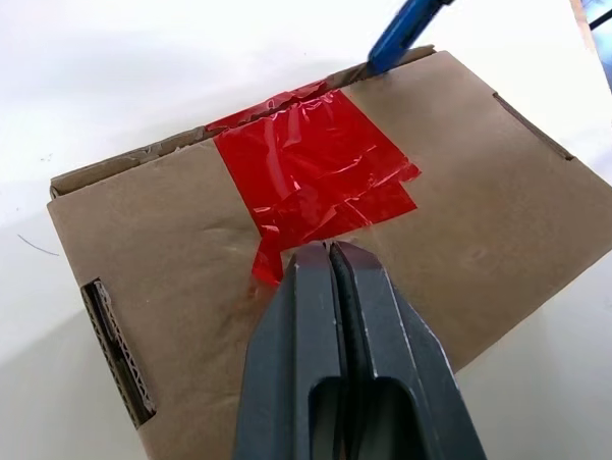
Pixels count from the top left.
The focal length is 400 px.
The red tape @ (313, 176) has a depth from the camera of 5 inches.
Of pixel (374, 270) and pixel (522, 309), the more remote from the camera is pixel (522, 309).
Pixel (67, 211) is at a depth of 4 inches.
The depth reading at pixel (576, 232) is 5 inches.
